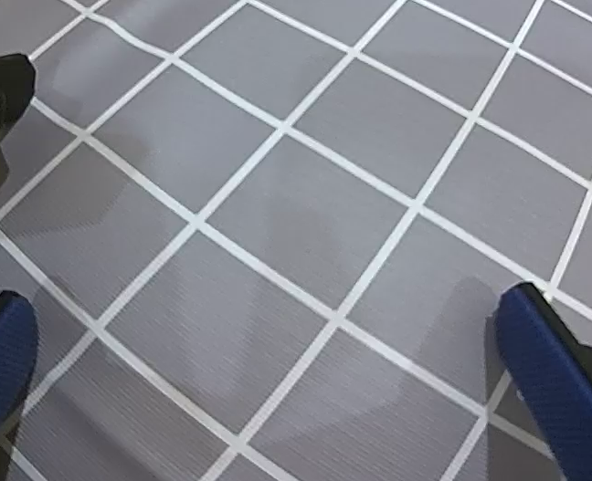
[INFO] the spot at pixel (34,287) camera range: 8.7 cm.
[INFO] front-most of the spot at pixel (99,39), the spot at pixel (377,334): The spot at pixel (377,334).
[INFO] front-most of the spot at pixel (479,211), the spot at pixel (417,20): The spot at pixel (479,211).
[INFO] camera range to the spot at pixel (482,117): 10.7 cm.
[INFO] distance from camera to the spot at pixel (216,130): 10.3 cm.
